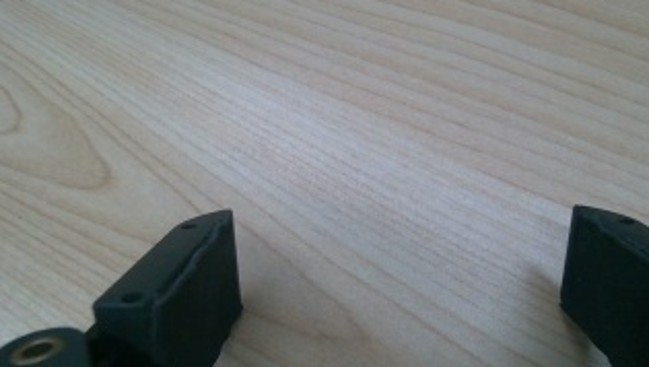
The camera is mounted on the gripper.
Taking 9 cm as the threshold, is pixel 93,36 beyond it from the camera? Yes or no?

yes

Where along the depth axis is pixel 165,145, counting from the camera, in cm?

about 13.0 cm

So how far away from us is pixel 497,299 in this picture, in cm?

about 9.8 cm

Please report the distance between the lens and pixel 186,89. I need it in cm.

about 14.0 cm

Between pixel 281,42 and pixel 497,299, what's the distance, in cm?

about 10.3 cm

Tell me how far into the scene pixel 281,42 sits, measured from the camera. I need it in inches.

about 5.8 in

